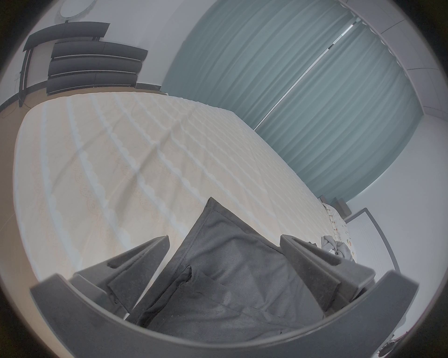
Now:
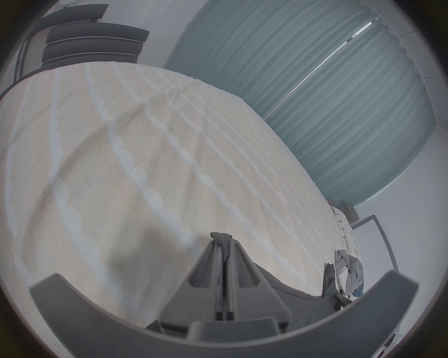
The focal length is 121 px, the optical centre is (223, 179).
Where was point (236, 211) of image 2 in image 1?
[228, 193]
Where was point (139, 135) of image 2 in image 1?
[172, 153]
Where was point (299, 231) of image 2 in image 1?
[278, 212]
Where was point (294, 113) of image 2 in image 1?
[281, 120]
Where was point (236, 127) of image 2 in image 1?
[228, 141]
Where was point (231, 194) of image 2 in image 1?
[225, 184]
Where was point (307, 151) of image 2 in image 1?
[297, 154]
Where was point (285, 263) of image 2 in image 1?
[263, 228]
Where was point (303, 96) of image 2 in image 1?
[289, 105]
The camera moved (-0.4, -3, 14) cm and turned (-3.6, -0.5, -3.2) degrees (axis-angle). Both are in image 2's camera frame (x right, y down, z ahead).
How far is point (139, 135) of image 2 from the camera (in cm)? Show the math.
Same point in image 1: (172, 153)
Lens distortion: too large to triangulate
Depth by eye: about 13.8 cm
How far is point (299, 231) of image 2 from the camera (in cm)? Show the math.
Same point in image 1: (278, 212)
Lens distortion: too large to triangulate
Depth by eye: about 26.6 cm
